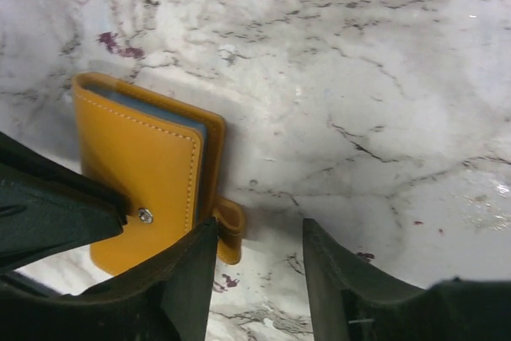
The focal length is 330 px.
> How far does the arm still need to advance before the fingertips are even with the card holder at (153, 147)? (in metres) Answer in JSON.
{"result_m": 0.018}
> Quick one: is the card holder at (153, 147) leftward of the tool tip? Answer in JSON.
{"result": true}
